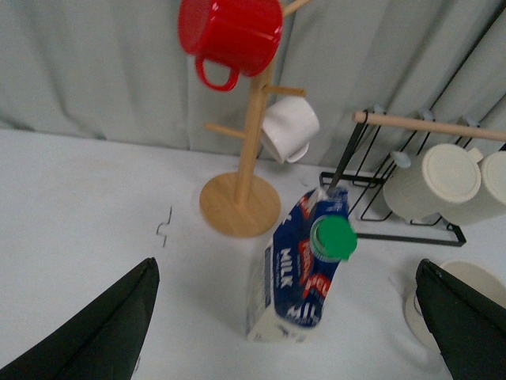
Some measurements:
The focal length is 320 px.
If the gripper moves 5.8 inches in the direction it points, is it still short of the red mug near (232, 33), or not? True or false?
true
If the gripper moves 20 inches in the direction it points, is it still short of the small white mug near (487, 205), or not? True or false?
false
If the gripper moves 8 inches in the direction it points, is it still short of the wooden mug tree, or not? True or false?
true
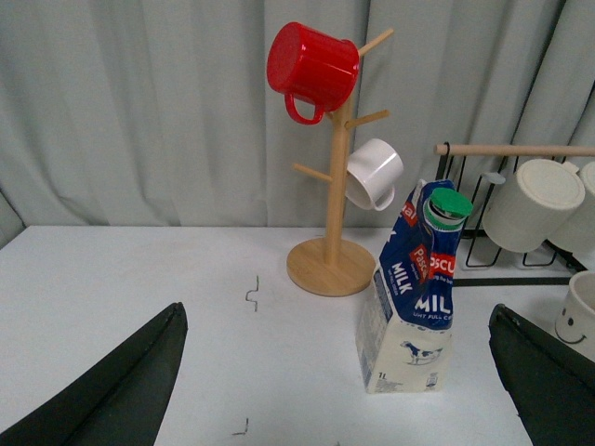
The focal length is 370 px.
If the gripper moves 20 inches in the direction it points, is it still short of the red mug near (312, 67), or not? True or false?
false
If the gripper moves 6.7 inches in the direction it points, is it still short of the cup near (375, 166), or not? True or false?
true
If the gripper moves 30 inches in the direction it points, is it still short of the wooden mug tree, or not? True or false?
false
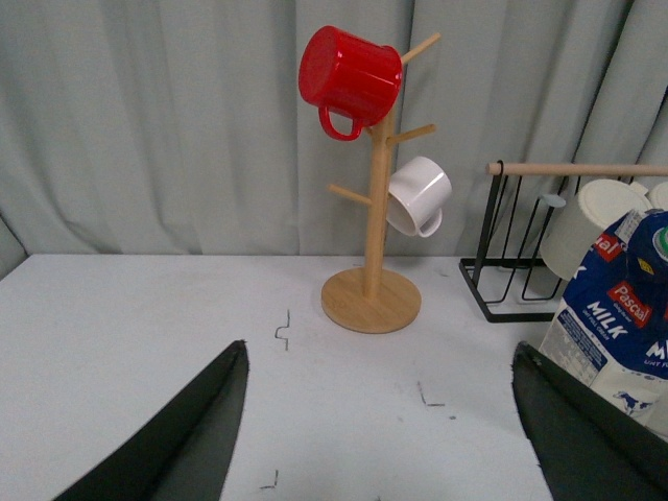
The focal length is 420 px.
If the gripper moves 6 inches in the direction it points, is it still short of the wooden mug tree, or not? True or false?
true
If the gripper moves 22 inches in the direction it points, is it still short of the red mug, or not? True or false?
false
If the gripper moves 6 inches in the direction it points, is it still short of the cup near (421, 188), or not? True or false?
true
